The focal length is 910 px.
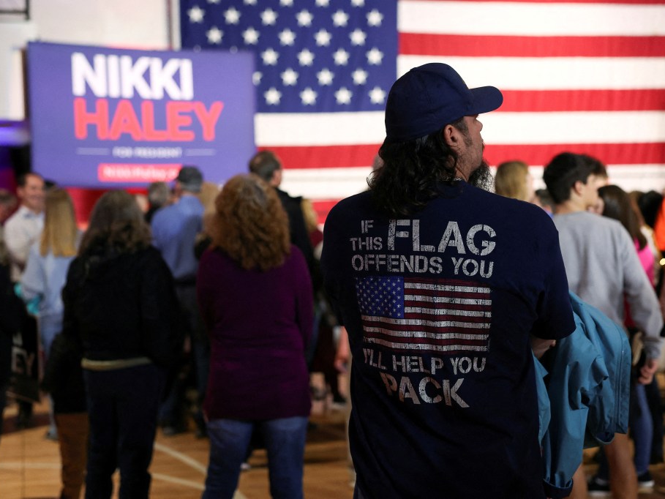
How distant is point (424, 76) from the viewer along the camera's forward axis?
6.33 feet

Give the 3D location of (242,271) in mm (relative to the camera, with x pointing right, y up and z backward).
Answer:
(-356, -85, -3600)

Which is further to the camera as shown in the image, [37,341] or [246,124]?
[246,124]

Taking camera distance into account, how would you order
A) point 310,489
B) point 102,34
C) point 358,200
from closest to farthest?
point 358,200 → point 310,489 → point 102,34

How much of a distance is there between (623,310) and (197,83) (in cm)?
519

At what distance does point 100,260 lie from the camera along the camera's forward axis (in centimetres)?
379

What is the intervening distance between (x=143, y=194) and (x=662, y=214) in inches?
214

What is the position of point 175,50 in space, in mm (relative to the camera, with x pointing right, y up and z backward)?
(-1449, 1846, -8406)

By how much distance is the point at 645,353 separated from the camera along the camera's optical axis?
4.11 meters

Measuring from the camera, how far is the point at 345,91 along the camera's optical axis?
971 centimetres

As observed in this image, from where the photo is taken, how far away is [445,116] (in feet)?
6.21

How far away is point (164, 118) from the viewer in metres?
8.25

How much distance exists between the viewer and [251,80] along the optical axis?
852 centimetres

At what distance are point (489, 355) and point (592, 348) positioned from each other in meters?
0.59

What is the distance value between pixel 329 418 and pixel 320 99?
3.95 metres

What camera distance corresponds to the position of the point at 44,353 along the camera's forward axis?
6079mm

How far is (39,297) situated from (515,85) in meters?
6.10

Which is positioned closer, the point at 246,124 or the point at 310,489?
the point at 310,489

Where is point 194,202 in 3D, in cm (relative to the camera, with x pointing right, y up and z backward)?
(-98, 34, -646)

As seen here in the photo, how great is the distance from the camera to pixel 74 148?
7.73 meters

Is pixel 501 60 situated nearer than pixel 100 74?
No

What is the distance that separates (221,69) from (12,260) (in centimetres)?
265

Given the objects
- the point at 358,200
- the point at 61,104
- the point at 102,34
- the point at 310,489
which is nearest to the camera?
the point at 358,200
